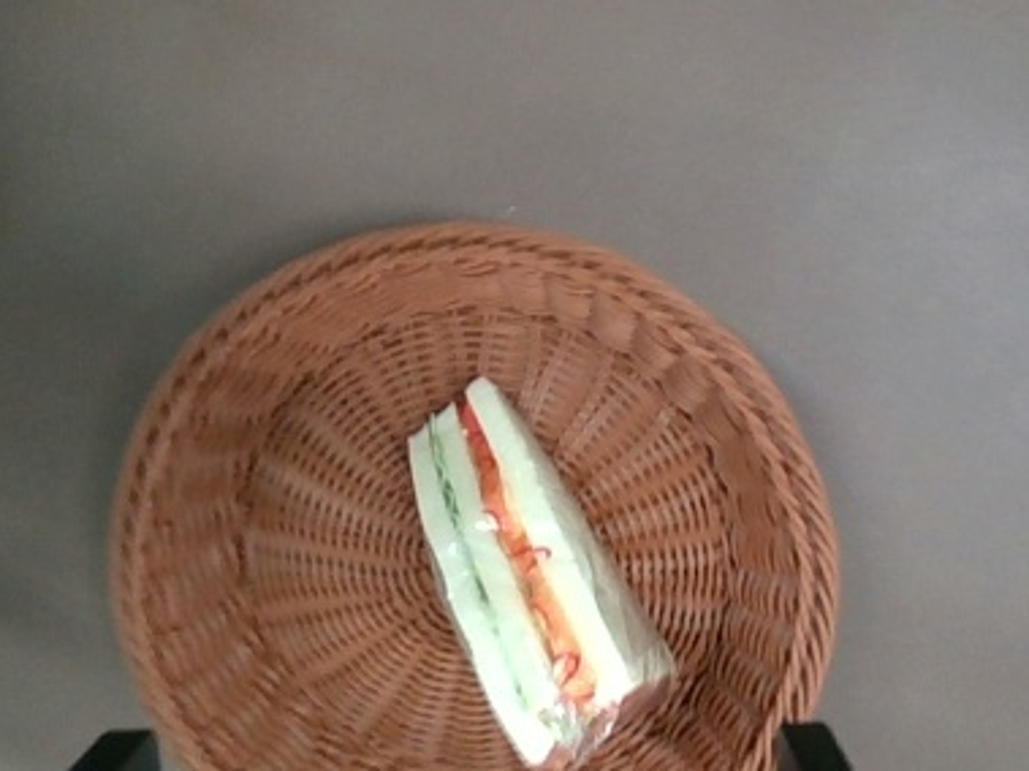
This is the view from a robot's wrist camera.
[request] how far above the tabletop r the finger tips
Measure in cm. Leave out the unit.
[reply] 30.4
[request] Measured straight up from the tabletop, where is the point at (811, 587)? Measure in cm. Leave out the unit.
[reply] 5.9
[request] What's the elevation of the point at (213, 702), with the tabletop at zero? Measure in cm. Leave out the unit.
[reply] 3.9
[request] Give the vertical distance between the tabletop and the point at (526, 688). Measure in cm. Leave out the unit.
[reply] 12.0
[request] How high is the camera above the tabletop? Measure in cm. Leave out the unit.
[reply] 45.6
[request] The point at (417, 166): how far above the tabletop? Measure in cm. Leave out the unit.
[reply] 0.0
